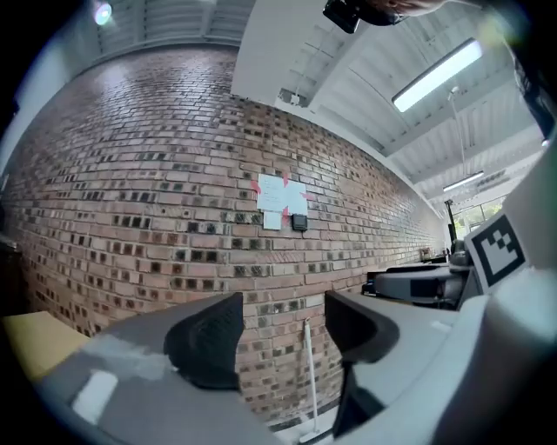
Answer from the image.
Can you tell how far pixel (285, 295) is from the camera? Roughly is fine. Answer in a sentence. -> The z-distance from the camera to pixel (285, 295) is 0.59 meters.
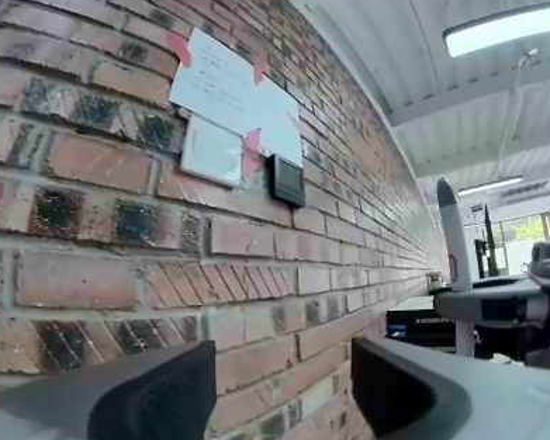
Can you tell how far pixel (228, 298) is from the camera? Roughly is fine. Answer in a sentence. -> The z-distance from the camera to pixel (228, 298) is 0.26 meters.
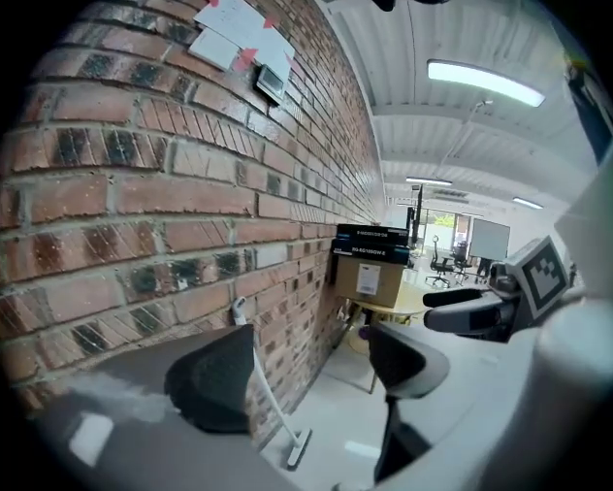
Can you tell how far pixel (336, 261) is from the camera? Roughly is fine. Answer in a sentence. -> The z-distance from the camera to pixel (336, 261) is 0.76 meters.
